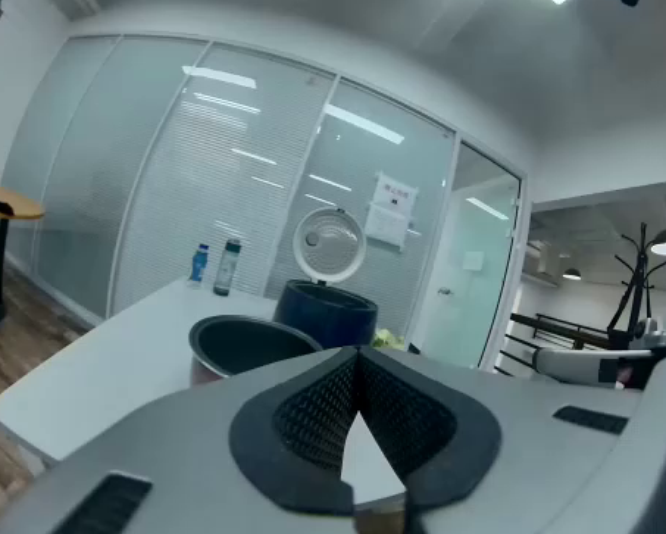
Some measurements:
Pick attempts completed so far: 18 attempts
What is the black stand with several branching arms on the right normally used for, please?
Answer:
Hanging coats and hats.
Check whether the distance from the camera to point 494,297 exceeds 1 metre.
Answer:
yes
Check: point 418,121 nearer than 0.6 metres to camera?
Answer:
no
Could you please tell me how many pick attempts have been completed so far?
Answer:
18 attempts.
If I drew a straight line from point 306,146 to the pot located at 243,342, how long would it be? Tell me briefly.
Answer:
It's about 1.34 metres.
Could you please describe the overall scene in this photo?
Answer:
The view looks past a gripper with dark, textured fingers towards a white table in an office-like room. On the table are a dark open pot, a dark blue appliance with its lid raised and two bottles. Behind it is a frosted glass partition with papers stuck to it and a glass door.
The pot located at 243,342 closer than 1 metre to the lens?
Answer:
yes
